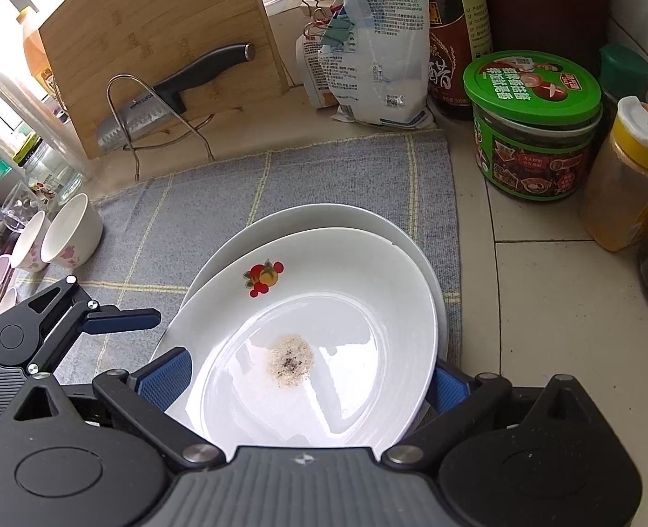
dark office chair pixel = Dark office chair not found
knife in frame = Y
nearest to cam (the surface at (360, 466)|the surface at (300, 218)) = The surface at (360, 466)
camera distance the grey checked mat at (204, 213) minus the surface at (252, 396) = 169 mm
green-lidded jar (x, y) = (534, 125)
